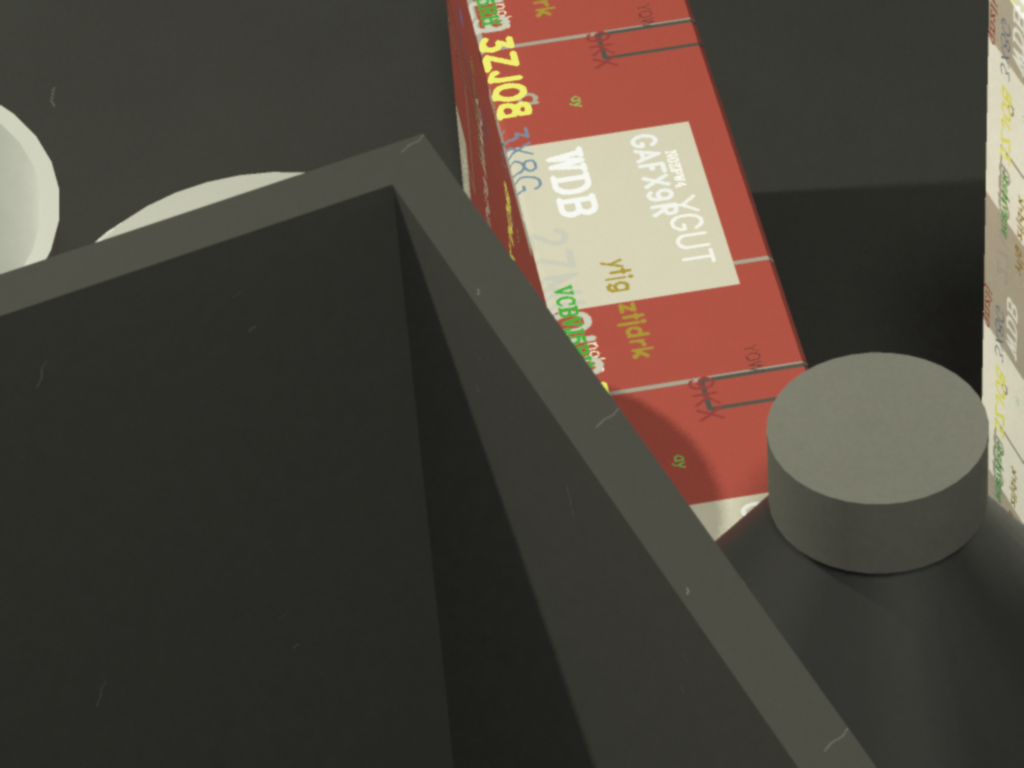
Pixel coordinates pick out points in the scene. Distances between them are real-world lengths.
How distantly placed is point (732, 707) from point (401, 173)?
0.290 feet

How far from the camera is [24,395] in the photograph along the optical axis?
48.2 centimetres

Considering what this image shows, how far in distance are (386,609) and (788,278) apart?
11.28 inches

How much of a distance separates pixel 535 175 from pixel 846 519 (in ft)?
0.50

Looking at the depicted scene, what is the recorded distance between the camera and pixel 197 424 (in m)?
0.50

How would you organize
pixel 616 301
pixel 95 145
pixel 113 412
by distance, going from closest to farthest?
1. pixel 113 412
2. pixel 616 301
3. pixel 95 145

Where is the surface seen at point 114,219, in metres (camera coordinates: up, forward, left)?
(0.032, 0.828, 0.078)

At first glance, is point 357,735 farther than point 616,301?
No

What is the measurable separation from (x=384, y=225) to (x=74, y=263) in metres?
0.04

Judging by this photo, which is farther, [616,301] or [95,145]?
[95,145]

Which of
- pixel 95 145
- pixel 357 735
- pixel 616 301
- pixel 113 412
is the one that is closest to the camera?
pixel 113 412

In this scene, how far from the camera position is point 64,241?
0.82 meters

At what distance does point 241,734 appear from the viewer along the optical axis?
1.745 ft

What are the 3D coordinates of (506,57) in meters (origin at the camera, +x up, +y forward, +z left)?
(0.056, 0.725, 0.001)

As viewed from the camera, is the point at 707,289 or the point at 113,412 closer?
the point at 113,412

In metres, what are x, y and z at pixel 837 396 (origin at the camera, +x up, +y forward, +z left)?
(-0.002, 0.578, -0.044)

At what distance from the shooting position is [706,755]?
44.4 centimetres

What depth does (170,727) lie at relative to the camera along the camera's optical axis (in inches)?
20.69

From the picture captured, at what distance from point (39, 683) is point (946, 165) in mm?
353

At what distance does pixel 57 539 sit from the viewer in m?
0.50

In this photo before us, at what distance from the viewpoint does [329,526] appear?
0.52 meters

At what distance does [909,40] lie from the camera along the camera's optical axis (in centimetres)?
85.4

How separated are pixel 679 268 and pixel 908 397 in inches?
4.34
